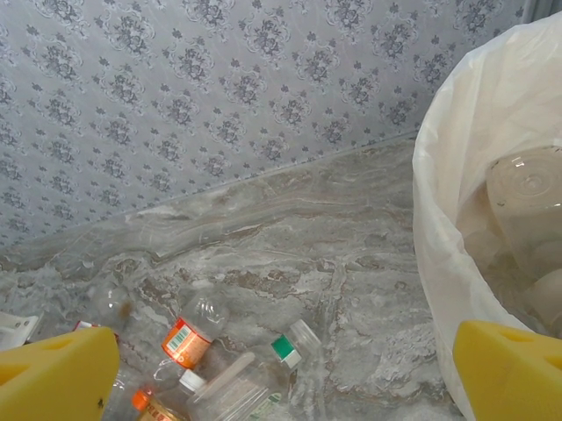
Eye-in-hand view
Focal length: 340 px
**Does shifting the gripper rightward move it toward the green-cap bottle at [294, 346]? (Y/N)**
Y.

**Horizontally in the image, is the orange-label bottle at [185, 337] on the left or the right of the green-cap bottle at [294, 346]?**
Left.

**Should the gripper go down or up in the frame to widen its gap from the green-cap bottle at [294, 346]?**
Up.

